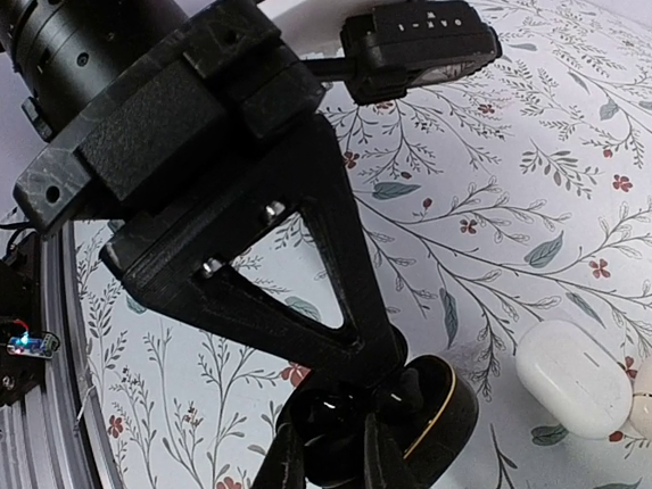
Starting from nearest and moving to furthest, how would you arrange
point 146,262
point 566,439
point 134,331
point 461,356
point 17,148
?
1. point 146,262
2. point 566,439
3. point 461,356
4. point 134,331
5. point 17,148

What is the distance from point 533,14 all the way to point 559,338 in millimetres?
439

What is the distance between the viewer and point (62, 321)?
0.271m

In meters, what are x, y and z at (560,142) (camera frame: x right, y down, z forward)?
(0.178, -0.077, 0.251)

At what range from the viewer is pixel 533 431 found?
15.2 cm

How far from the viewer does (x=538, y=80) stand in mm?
301

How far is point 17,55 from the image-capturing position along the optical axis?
0.279ft

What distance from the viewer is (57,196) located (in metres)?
0.064

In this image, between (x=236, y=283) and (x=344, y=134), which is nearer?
(x=236, y=283)

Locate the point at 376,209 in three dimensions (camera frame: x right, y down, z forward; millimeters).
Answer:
(33, -23, 256)

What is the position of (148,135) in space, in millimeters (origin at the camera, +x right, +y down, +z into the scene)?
(-34, -21, 68)

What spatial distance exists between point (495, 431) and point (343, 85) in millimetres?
327

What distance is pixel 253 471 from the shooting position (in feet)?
0.572

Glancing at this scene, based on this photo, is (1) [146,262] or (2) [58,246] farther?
(2) [58,246]

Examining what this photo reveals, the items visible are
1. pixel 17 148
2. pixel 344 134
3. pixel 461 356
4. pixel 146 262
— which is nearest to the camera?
pixel 146 262

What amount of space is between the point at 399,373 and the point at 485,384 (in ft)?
0.259

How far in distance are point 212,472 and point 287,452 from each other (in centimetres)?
13.5

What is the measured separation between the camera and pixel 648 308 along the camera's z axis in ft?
0.540

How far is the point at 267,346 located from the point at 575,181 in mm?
235

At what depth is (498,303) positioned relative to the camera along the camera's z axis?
0.643 ft

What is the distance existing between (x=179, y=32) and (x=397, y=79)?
0.093 meters

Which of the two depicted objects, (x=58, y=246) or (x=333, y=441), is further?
(x=58, y=246)

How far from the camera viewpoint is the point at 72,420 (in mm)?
216
